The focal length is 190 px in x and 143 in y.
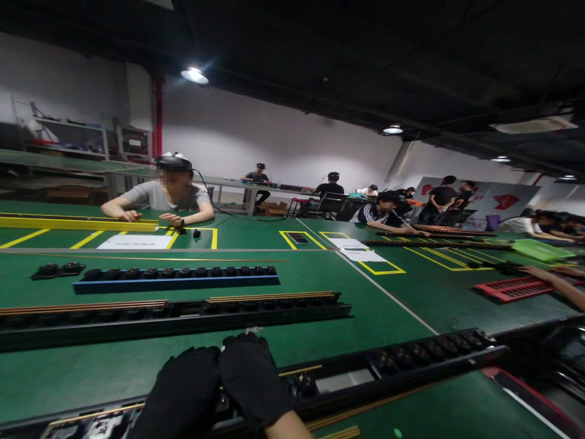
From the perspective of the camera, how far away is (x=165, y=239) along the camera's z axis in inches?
33.19

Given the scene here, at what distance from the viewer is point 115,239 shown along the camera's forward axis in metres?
0.765

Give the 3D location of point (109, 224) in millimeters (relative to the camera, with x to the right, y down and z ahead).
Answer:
(-799, 29, 804)

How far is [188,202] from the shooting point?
132.8cm

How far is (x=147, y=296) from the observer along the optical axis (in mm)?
496

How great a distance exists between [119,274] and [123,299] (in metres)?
0.084

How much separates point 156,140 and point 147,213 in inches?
228.27

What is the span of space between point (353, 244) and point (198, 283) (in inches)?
34.95

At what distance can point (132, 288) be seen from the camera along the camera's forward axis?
49.5cm

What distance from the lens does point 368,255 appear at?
40.13 inches

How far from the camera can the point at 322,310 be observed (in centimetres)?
51.0

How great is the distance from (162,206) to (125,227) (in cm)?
51.1

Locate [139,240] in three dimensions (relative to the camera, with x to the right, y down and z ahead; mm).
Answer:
(-656, 119, 797)

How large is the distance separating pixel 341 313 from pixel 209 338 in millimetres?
340

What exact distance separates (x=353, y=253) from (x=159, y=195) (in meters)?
1.313

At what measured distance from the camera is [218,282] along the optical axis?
57.6 centimetres

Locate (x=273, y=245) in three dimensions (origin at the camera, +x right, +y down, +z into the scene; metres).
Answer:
(-0.095, 0.174, 0.951)

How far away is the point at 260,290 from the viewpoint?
0.597 meters
